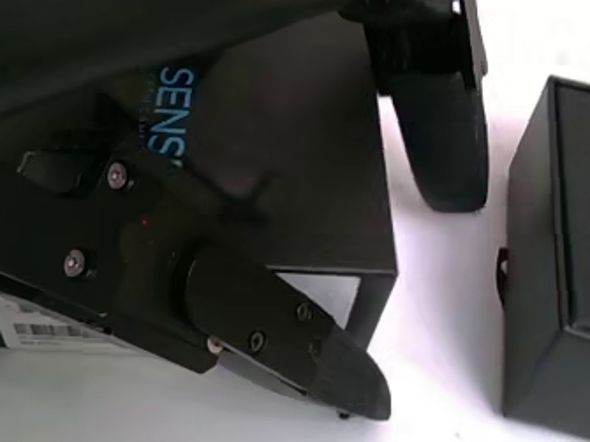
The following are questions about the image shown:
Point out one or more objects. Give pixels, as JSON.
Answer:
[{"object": "black lid", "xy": [289, 150]}]

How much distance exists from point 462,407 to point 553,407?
0.063ft

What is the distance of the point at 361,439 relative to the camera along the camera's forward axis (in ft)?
0.485

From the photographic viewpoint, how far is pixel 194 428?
0.478ft

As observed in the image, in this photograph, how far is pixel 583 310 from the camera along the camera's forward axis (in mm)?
127

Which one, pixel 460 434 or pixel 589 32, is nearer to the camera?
pixel 460 434

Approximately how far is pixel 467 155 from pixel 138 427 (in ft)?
0.306

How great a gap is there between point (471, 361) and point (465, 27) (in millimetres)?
75

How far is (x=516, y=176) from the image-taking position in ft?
0.602

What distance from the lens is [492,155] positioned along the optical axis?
0.198 m

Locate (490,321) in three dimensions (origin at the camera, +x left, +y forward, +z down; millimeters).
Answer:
(-46, 166, 24)

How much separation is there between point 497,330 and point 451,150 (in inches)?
1.72

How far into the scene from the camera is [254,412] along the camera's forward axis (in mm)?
149

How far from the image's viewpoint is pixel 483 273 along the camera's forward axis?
174mm

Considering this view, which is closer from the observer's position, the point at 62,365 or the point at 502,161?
the point at 62,365

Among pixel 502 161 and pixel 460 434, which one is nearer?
pixel 460 434

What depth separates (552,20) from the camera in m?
0.239

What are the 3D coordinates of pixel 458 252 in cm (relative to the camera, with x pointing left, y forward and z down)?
(-4.2, 17.7, 0.8)
